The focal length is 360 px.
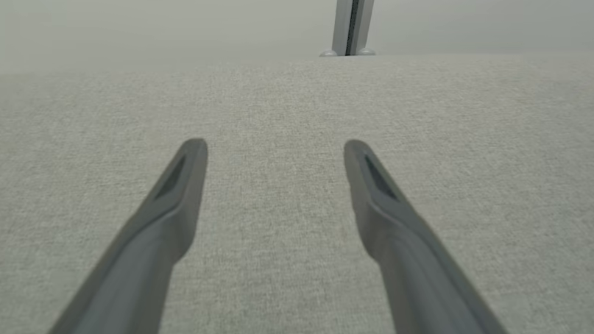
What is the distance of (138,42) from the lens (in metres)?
0.60

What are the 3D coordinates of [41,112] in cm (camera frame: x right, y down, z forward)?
(-20.5, -4.3, 27.8)

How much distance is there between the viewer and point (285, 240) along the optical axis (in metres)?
0.19

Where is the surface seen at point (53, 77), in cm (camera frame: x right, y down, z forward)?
(-23.7, -8.6, 33.4)

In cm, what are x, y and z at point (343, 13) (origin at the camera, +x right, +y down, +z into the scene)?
(8.4, -27.6, 62.9)

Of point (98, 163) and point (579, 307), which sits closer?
point (579, 307)

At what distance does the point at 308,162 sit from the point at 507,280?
121 mm

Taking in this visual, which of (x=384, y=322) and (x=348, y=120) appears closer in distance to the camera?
(x=384, y=322)

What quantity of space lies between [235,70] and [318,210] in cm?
19.6

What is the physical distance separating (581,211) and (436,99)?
12.7cm

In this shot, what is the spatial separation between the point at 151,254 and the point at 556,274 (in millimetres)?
190

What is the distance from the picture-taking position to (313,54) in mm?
669

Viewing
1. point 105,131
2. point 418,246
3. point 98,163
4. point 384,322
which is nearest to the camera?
point 418,246

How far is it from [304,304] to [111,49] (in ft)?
1.99

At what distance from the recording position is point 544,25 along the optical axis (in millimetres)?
705

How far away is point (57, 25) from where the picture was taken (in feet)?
1.83

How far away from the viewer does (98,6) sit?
0.55 metres

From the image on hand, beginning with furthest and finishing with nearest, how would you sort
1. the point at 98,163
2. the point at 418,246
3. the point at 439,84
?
the point at 439,84, the point at 98,163, the point at 418,246

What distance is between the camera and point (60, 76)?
336 mm

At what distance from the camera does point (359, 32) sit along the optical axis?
669mm

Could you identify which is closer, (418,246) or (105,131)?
(418,246)

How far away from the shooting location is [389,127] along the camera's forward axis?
0.26m

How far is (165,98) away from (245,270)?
0.593 feet
